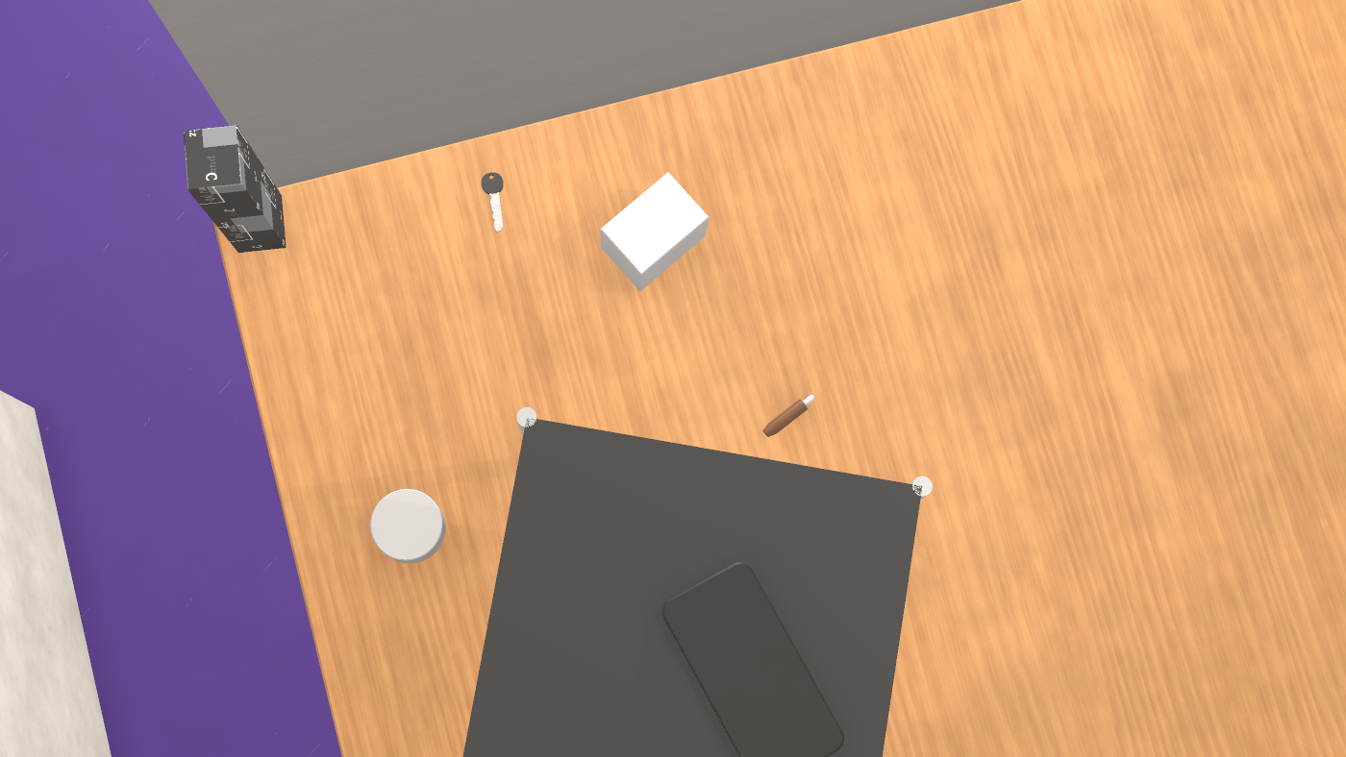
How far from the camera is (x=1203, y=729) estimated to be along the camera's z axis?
1.544m

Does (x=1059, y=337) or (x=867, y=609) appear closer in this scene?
(x=867, y=609)

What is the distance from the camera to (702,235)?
5.213 ft

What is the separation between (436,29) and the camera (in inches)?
73.69

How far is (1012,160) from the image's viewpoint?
162.3 cm

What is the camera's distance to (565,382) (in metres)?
1.576

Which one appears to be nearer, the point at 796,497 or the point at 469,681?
the point at 796,497

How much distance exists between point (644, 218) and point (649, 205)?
0.012 meters

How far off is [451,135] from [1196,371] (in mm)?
972

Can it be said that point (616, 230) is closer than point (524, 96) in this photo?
Yes

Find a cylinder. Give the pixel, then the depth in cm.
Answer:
(408, 525), 151.8 cm

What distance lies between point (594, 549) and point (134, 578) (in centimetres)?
101.0

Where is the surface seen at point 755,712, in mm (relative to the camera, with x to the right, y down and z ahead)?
(56, 228, 1284)

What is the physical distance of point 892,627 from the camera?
1.306 m

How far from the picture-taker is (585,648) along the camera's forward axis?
129.6 cm

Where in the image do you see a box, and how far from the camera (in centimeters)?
[234,188], 140.4 centimeters

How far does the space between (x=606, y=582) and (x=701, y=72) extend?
105.6 cm

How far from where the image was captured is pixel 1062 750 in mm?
1537

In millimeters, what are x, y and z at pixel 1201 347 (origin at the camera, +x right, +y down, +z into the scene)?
(449, -27, 1600)
